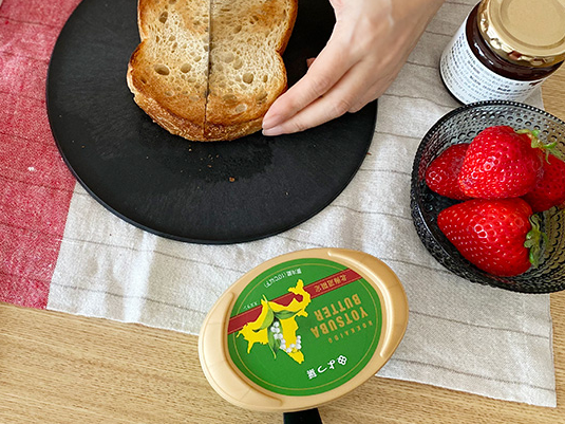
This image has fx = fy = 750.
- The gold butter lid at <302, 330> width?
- 8.6 cm
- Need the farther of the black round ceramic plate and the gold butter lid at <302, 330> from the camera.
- The black round ceramic plate
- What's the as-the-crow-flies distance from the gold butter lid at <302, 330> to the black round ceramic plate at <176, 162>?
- 13.3 cm
